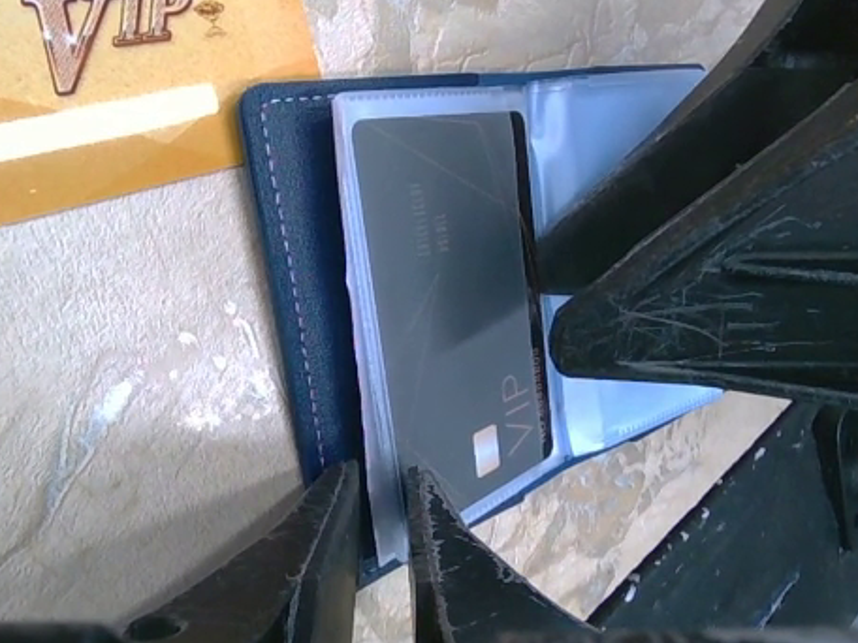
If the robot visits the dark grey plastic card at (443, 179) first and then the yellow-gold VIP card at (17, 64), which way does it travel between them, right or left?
left
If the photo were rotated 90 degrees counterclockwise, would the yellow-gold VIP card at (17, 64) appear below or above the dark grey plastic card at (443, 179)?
below
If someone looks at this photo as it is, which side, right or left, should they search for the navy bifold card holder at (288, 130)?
left
